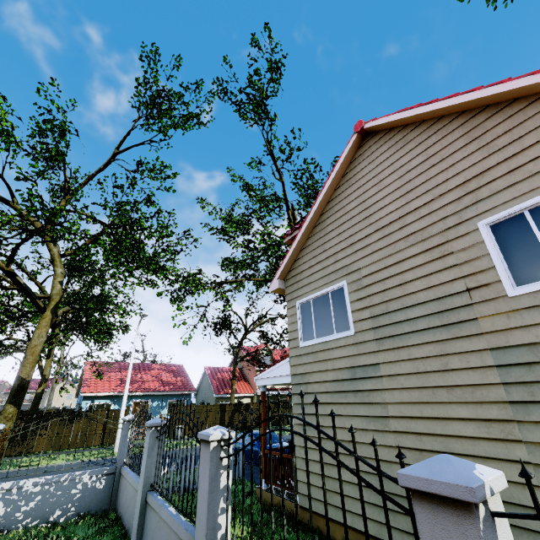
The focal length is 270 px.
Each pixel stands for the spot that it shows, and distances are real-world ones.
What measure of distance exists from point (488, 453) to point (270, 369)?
5.81m

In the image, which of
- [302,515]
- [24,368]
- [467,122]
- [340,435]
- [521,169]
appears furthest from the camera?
[24,368]

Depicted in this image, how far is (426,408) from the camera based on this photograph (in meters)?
4.83

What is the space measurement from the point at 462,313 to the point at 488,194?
7.06 feet

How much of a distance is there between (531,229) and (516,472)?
3552mm

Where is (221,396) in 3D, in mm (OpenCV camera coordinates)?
(-5590, 14534, 31109)

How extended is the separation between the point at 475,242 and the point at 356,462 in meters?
4.43

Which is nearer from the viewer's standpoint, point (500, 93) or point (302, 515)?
point (500, 93)

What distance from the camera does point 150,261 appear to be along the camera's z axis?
15758 mm

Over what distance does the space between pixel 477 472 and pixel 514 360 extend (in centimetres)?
349

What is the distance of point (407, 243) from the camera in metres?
5.82

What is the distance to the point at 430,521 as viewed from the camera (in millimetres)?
1531

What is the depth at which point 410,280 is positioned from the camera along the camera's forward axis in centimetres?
559

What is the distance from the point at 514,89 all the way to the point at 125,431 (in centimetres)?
1269

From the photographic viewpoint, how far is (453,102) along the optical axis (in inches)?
212

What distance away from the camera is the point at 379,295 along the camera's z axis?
6121mm

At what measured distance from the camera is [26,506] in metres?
6.98

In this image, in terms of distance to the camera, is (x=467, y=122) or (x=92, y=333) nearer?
(x=467, y=122)

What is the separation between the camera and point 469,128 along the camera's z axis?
17.3ft

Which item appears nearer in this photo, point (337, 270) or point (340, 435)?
point (340, 435)

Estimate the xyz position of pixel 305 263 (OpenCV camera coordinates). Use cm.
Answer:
(113, -20, 851)

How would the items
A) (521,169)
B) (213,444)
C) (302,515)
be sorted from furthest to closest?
(302,515)
(521,169)
(213,444)

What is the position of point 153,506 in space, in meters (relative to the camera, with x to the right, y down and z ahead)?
(-2.32, 4.69, 5.35)
